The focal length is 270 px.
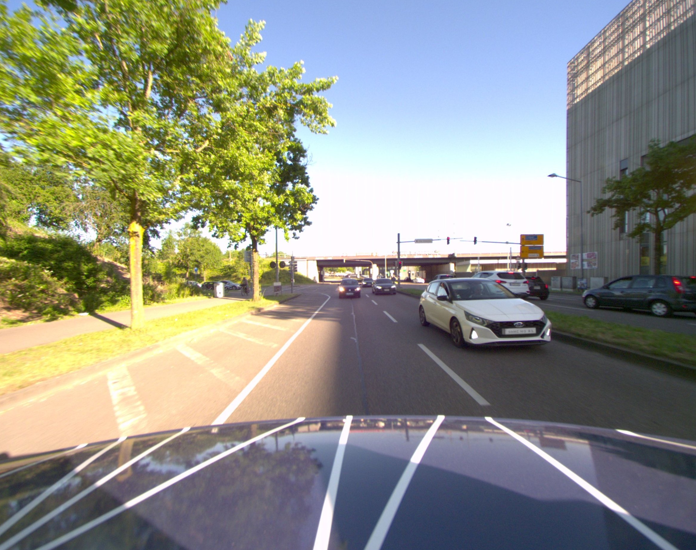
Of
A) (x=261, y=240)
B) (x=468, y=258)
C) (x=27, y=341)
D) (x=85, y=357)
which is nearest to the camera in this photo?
(x=85, y=357)

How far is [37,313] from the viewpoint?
10531 millimetres

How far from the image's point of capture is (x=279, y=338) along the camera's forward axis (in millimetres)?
7828

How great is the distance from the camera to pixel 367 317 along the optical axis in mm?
11171

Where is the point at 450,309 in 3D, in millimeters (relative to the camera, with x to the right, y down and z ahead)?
(2497, 833, 6528)

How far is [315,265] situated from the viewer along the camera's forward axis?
73344mm

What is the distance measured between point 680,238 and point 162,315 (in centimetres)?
3674

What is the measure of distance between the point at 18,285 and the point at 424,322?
15.3m

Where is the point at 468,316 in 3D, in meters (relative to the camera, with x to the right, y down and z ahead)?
(2.76, 0.96, 6.15)

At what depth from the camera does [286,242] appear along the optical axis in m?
14.8

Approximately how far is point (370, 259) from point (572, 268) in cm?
4618

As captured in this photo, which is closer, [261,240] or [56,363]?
[56,363]

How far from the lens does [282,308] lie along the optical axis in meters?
15.9

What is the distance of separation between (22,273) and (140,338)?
8.50 meters

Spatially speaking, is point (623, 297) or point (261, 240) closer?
point (623, 297)

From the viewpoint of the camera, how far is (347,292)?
784 inches

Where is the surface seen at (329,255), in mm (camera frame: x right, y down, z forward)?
(-5077, -5137, 73682)

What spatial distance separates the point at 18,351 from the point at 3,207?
426 inches

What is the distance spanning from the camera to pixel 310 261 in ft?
241

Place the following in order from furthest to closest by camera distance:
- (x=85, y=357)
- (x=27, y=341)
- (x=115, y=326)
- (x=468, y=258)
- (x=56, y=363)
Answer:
(x=468, y=258) → (x=115, y=326) → (x=27, y=341) → (x=85, y=357) → (x=56, y=363)

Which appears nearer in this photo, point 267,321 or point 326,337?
point 326,337

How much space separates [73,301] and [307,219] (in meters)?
12.2

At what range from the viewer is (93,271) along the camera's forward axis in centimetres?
1388
